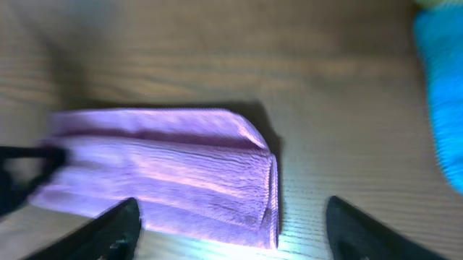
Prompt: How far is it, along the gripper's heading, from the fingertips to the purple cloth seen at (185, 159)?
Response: Still 12.9 centimeters.

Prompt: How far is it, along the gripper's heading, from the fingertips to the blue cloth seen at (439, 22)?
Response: Still 10.4 centimeters.

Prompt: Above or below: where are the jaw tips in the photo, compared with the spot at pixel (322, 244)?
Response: In the photo, the jaw tips are above the spot at pixel (322, 244).

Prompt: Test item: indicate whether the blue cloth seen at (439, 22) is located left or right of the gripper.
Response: Right, judging by the image.

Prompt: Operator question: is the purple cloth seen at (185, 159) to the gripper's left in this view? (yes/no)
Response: Yes.

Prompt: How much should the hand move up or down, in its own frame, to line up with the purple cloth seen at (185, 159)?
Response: Move 5.4 centimeters down.

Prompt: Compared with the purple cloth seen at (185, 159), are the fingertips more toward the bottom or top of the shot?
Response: The fingertips are nearer the bottom of the shot than the purple cloth seen at (185, 159).

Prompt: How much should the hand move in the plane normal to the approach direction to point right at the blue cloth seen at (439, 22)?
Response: It's 14.3 centimeters right and 7.2 centimeters up.

